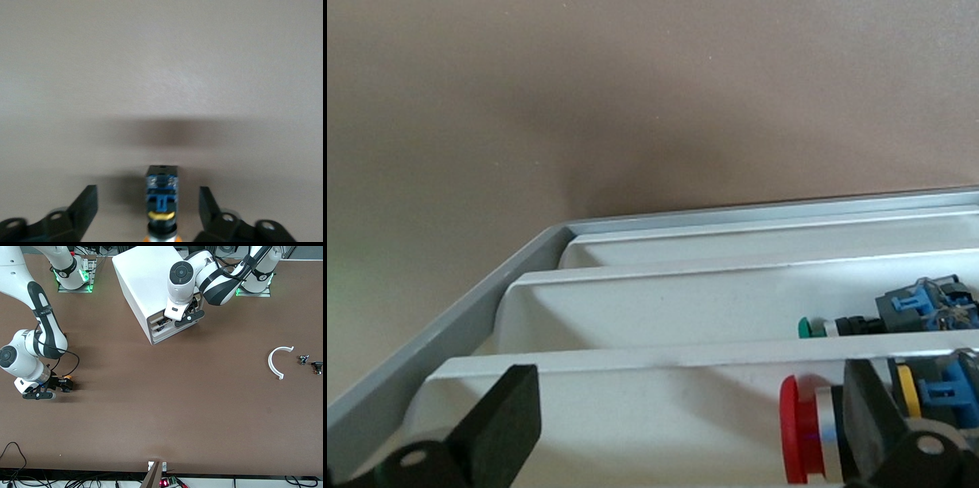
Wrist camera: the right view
Operator: What's the hand-relative offset to the uppermost drawer located at (x=630, y=421) (centimetres)?
Robot: left 3 centimeters, then down 3 centimeters, then forward 2 centimeters
Operator: How far is it from the fingertips to the red-capped button located at (x=801, y=429) (centimetres)?
Robot: 4 centimeters
